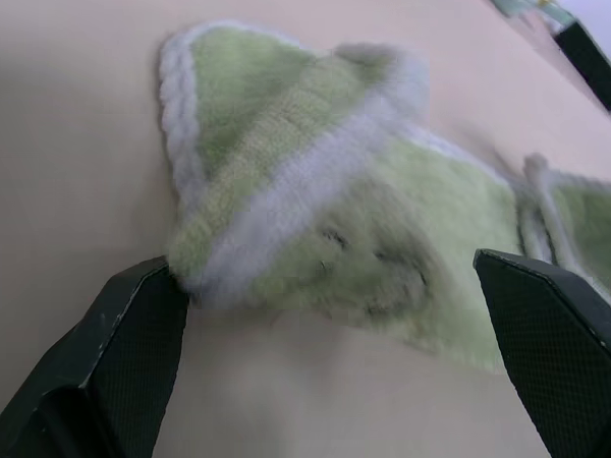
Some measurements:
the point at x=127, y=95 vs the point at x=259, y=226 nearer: The point at x=259, y=226
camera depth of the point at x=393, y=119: 9.9 cm
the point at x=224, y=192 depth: 8.3 cm
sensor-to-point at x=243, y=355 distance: 9.9 cm
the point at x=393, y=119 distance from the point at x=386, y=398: 8.0 cm
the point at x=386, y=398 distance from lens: 11.9 cm
